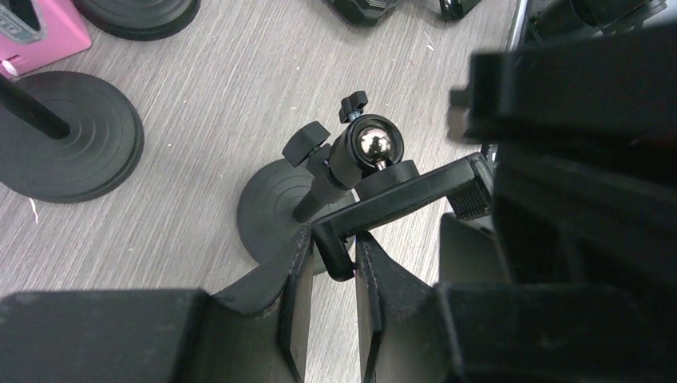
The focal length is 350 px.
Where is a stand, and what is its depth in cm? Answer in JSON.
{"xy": [71, 129], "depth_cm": 27.6}
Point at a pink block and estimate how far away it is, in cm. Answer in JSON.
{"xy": [66, 40], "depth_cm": 28.4}
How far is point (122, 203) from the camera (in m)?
0.29
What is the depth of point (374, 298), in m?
0.08
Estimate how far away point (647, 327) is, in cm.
3.2
